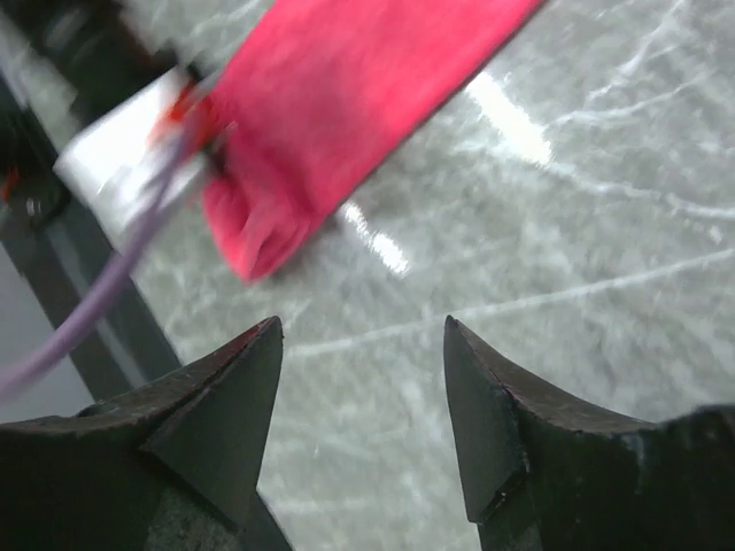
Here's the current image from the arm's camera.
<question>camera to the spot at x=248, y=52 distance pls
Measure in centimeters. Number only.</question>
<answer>35.6</answer>
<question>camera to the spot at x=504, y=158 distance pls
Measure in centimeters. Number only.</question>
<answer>29.6</answer>
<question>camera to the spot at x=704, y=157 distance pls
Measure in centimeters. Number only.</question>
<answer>25.6</answer>
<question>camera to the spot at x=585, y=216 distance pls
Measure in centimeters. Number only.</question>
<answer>28.1</answer>
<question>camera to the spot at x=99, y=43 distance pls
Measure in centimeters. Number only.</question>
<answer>22.6</answer>
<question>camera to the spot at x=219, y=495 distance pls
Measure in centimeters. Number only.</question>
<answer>9.2</answer>
